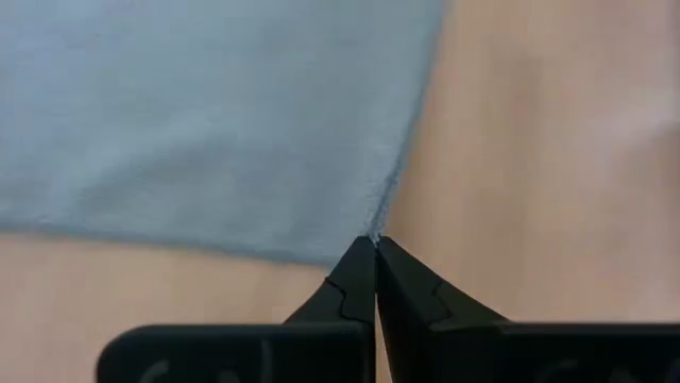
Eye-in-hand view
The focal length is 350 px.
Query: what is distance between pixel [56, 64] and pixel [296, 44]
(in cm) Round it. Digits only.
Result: 12
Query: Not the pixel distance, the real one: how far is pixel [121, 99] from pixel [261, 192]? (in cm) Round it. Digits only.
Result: 8
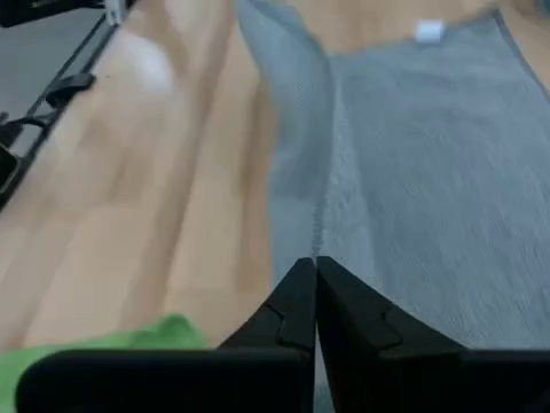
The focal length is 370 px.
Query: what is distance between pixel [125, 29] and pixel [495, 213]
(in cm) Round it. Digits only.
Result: 52
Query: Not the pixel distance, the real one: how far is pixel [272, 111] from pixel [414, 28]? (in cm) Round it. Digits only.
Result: 16
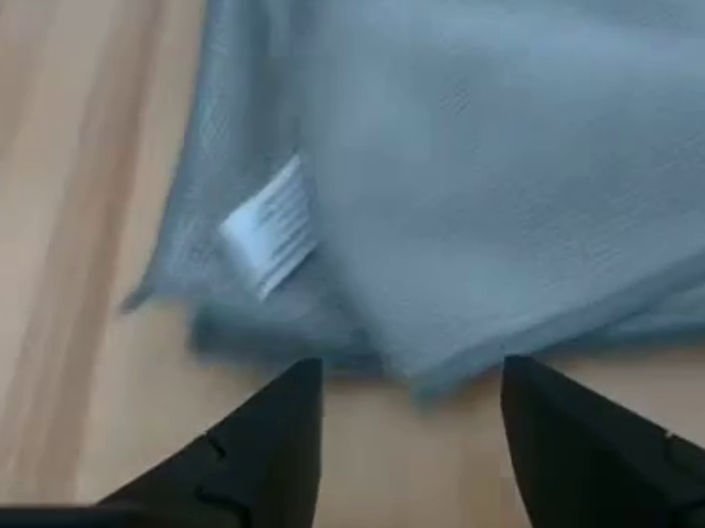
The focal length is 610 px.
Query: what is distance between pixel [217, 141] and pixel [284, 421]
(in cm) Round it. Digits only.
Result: 11
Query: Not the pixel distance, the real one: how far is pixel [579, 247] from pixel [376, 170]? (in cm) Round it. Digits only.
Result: 5
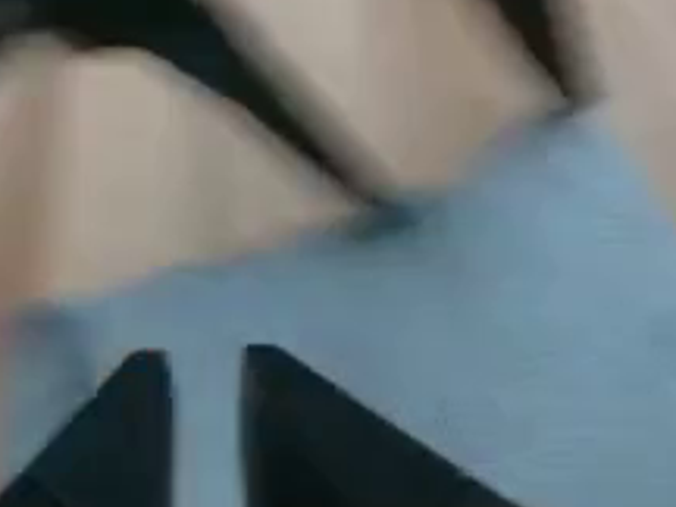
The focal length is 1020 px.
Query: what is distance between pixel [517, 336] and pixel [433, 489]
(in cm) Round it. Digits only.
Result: 15
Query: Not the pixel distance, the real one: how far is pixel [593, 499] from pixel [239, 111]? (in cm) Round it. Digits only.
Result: 9
